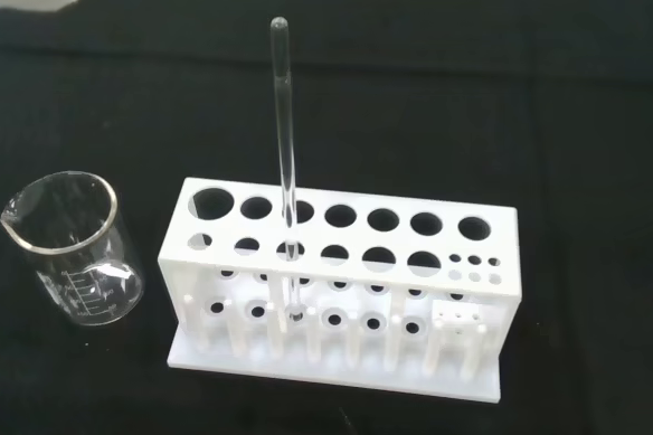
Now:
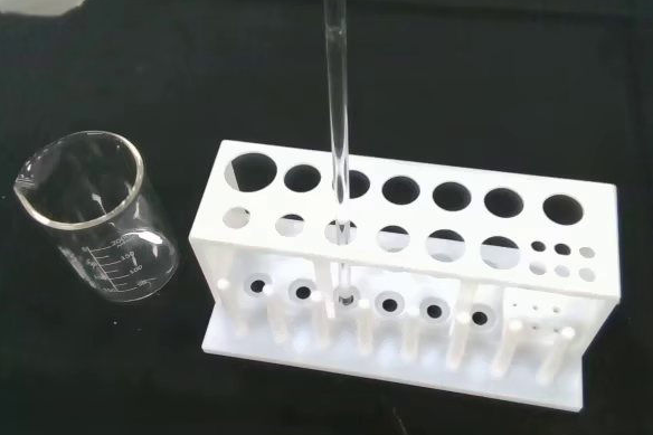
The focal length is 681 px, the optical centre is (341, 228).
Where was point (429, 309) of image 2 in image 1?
[369, 322]
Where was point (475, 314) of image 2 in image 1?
[408, 324]
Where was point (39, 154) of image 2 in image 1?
[22, 192]
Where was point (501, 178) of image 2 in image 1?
[424, 204]
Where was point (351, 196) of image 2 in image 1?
[298, 221]
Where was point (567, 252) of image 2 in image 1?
[478, 262]
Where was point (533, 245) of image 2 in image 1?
[451, 257]
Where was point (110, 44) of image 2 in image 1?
[77, 101]
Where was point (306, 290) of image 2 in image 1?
[261, 309]
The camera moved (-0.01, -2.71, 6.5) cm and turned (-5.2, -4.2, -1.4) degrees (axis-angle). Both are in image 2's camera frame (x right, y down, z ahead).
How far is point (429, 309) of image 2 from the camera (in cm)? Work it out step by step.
Same point in image 1: (369, 322)
Lens distortion: small
With the camera's turn undone = (369, 322) rotated by (5.2, 4.2, 1.4) degrees = (417, 261)
Disparity in y = 261 − 309 = -48 px
Pixels from centre = 261 − 228 = 33 px
Depth = (focal length × move down − pixels from centre × move ahead) / disparity = (681 × (-2.71) − 33 × 6.5) / (-48) = (-1845.51 − 214.5) / (-48) = -2060.01 / (-48) = 42.9 cm
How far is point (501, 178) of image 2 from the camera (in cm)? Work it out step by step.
Same point in image 1: (424, 204)
Lens distortion: small
With the camera's turn undone = (424, 204) rotated by (5.2, 4.2, 1.4) degrees = (477, 144)
Disparity in y = 144 − 178 = -34 px
Pixels from centre = 144 − 228 = -84 px
Depth = (focal length × move down − pixels from centre × move ahead) / disparity = (681 × (-2.71) − (-84) × 6.5) / (-34) = (-1845.51 − (-546)) / (-34) = -1299.51 / (-34) = 38.2 cm
